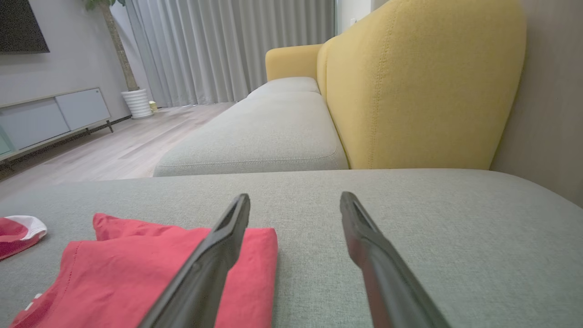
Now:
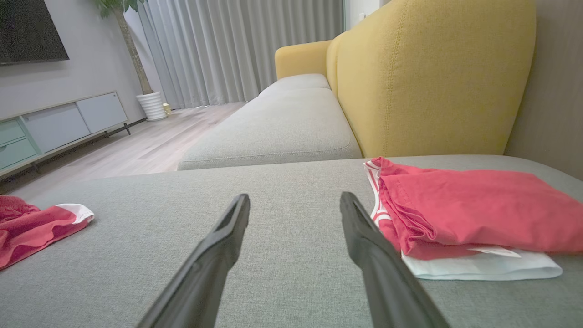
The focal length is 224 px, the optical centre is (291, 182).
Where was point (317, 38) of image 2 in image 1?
[308, 40]
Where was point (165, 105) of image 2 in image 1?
[151, 103]
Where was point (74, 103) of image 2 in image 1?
[54, 98]
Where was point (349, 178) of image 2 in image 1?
[331, 194]
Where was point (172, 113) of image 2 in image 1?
[159, 111]
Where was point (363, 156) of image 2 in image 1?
[349, 165]
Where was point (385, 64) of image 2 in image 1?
[372, 72]
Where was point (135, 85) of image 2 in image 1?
[120, 81]
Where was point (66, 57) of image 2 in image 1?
[46, 50]
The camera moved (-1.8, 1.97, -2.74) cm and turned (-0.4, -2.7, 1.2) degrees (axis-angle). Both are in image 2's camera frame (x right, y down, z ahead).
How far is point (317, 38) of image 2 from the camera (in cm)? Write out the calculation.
Match in image 1: (308, 40)
Lens distortion: small
With the camera's turn undone = (308, 40) rotated by (0.4, 2.7, -1.2) degrees = (316, 37)
Parallax in x = 316 − 317 = -1 px, too small to triangulate
Depth by eye ≈ 330.1 cm
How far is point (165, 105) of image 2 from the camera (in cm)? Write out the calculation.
Match in image 1: (151, 103)
Lens distortion: small
With the camera's turn undone = (151, 103) rotated by (0.4, 2.7, -1.2) degrees = (163, 106)
Parallax in x = 163 − 165 = -2 px, too small to triangulate
Depth by eye ≈ 334.9 cm
